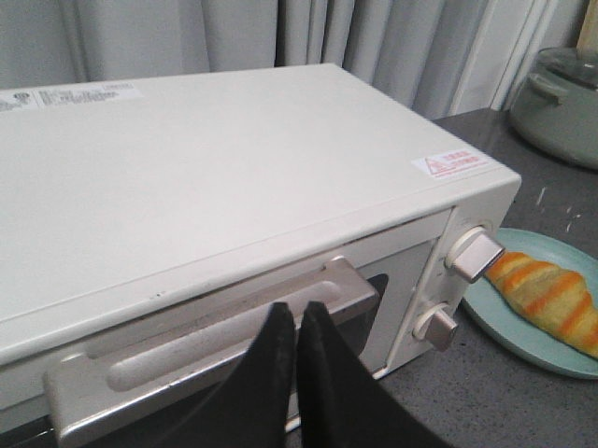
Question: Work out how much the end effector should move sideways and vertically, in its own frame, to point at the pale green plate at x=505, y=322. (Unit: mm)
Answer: 203 millimetres right, 191 millimetres down.

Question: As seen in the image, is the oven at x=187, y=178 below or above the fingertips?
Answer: Above.

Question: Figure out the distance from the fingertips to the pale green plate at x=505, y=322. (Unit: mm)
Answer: 395 millimetres.

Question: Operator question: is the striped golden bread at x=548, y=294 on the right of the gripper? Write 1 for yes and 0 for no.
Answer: 1

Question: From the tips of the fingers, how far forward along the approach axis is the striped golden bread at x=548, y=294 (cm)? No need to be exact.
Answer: 28 centimetres.

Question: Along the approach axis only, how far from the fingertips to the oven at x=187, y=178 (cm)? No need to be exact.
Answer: 13 centimetres.

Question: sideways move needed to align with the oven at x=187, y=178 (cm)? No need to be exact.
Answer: 6 centimetres left.

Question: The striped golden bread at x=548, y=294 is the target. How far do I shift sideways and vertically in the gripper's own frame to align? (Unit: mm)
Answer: 242 millimetres right, 163 millimetres down.

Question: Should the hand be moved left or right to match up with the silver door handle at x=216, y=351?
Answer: Left.

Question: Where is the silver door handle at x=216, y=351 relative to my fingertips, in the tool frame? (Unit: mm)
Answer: 30 millimetres left, 41 millimetres down, 47 millimetres forward.

